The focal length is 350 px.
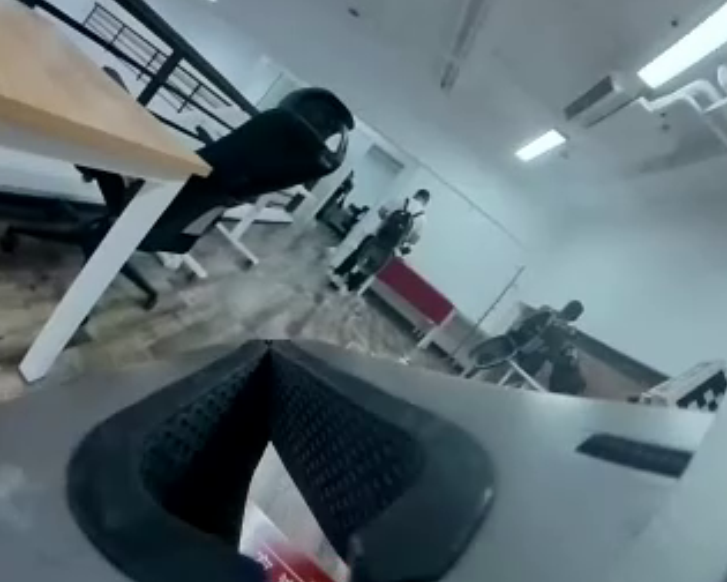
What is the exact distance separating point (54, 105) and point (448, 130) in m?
5.529

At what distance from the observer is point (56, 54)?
1.212 ft

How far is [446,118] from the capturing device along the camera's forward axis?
16.407ft

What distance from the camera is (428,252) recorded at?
17.504 ft

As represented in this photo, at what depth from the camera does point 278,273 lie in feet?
10.378

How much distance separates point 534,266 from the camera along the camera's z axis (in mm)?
5118

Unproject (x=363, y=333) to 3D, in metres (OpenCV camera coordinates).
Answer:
(0.004, 0.431, 3.715)

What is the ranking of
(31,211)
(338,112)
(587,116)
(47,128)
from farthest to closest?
(587,116), (31,211), (338,112), (47,128)

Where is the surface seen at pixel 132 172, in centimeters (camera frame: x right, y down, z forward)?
(-37.5, -17.8, 46.6)

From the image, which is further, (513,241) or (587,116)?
(513,241)

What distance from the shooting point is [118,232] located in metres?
0.609

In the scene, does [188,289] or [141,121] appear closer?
[141,121]

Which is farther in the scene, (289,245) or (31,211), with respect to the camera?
(289,245)

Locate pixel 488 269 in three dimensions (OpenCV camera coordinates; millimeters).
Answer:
(1797, -261, 5243)

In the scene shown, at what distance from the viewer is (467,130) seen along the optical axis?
5.046m

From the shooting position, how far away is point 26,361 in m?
0.672

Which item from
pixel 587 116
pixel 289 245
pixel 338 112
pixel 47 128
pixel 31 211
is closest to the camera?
pixel 47 128

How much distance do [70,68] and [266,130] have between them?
458 mm

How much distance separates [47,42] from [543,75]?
179.82 inches

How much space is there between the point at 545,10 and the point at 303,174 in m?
3.292

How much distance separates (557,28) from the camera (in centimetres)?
269.0

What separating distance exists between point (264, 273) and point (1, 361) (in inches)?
89.92

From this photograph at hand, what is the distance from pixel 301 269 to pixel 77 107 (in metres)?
3.621
